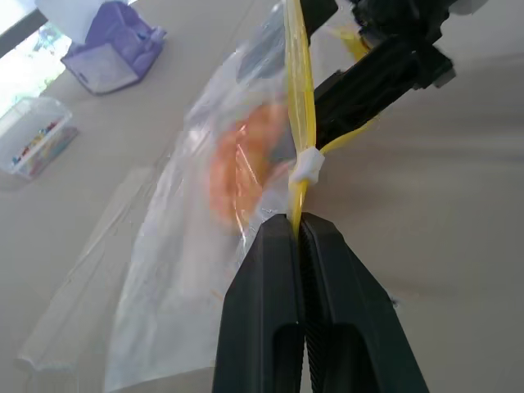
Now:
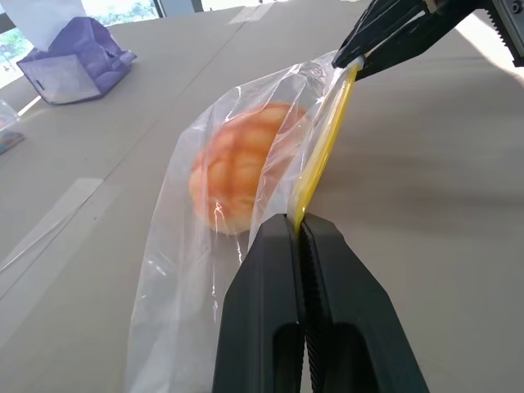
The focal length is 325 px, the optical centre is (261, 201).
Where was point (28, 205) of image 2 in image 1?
[92, 197]
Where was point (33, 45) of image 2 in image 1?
[71, 39]
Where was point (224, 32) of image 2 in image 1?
out of view
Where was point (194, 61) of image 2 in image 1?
[224, 28]
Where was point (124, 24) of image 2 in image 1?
out of view
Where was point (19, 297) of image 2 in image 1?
[98, 284]
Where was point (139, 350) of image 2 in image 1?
[205, 331]
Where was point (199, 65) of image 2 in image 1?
[229, 31]
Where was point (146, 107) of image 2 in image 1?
[182, 86]
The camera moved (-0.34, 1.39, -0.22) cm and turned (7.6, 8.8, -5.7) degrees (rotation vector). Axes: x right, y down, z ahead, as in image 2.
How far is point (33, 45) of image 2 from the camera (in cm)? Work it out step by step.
Same point in image 1: (71, 39)
Lens distortion: too large to triangulate
Estimated depth ~ 37.8 cm
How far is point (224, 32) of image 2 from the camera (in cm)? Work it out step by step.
Same point in image 1: out of view, so can't triangulate
Estimated depth ~ 51.1 cm
